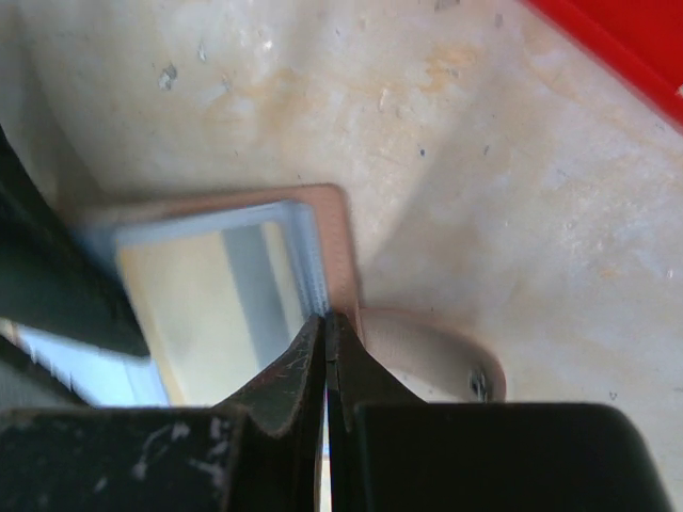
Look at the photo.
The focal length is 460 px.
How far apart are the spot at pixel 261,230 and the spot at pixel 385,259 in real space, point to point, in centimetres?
about 4.0 centimetres
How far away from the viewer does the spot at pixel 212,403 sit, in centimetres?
about 18.2 centimetres
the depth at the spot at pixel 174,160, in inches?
about 6.0 inches
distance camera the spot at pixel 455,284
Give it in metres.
about 0.137 metres
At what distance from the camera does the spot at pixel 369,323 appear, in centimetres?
about 15.1 centimetres
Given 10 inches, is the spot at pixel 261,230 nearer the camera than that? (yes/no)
yes
